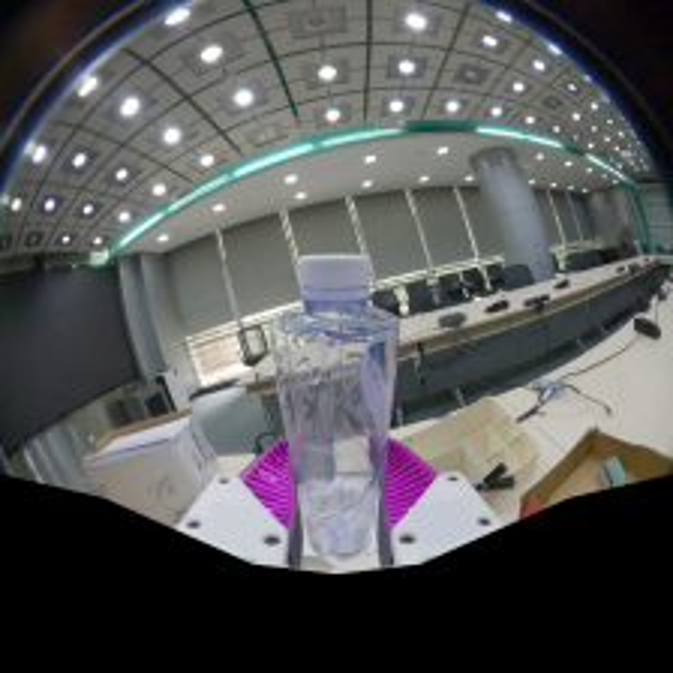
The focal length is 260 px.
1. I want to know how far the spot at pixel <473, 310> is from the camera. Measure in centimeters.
194.8 cm.
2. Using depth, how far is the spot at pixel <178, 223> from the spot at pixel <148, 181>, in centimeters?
161.1 cm.
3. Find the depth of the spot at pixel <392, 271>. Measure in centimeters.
524.3 cm.
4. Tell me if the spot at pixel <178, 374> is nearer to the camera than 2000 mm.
No.
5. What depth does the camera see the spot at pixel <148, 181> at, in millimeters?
1947 mm.
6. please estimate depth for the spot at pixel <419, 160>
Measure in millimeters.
3552 mm.
